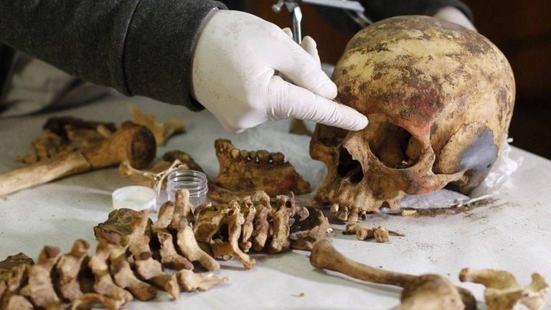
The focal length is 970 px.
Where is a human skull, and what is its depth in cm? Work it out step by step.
Position in the image: (415, 115)
Edges: (320, 204), (486, 39)
Apparent size = √((486 − 320)² + (204 − 39)²) = 234 px
True size ≈ 20.7 cm
Distance = focal length × true size ÷ apparent size = 970 × 20.7 ÷ 234 = 85.8 cm
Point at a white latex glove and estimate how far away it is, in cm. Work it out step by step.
Position in the image: (255, 79)
Edges: (196, 46), (366, 123)
Apparent size = √((366 − 196)² + (123 − 46)²) = 187 px
True size ≈ 15.9 cm
Distance = focal length × true size ÷ apparent size = 970 × 15.9 ÷ 187 = 82.5 cm
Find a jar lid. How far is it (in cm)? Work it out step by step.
Position in the image: (134, 198)
Edges: (111, 196), (156, 198)
Apparent size = √((156 − 111)² + (198 − 196)²) = 45 px
True size ≈ 4.1 cm
Distance = focal length × true size ÷ apparent size = 970 × 4.1 ÷ 45 = 88.4 cm
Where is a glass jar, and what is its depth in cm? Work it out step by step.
Position in the image: (189, 184)
Edges: (167, 178), (206, 191)
Apparent size = √((206 − 167)² + (191 − 178)²) = 41 px
True size ≈ 3.9 cm
Distance = focal length × true size ÷ apparent size = 970 × 3.9 ÷ 41 = 92.3 cm
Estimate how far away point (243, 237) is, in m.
0.793
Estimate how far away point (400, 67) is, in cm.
84.3
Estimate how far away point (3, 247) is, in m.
0.819
